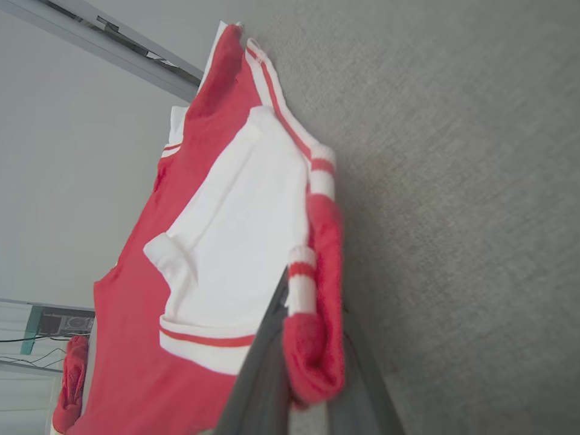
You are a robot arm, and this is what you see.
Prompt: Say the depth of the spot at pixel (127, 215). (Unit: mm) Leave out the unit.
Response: 854

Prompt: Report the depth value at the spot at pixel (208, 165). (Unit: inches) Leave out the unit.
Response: 8.0

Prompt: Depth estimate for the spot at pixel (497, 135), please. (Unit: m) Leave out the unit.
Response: 0.074

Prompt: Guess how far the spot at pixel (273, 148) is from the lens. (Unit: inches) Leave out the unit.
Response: 5.8

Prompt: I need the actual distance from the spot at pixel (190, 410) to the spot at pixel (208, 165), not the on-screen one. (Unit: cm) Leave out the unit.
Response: 14.4

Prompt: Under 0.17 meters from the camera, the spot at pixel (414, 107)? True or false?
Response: true

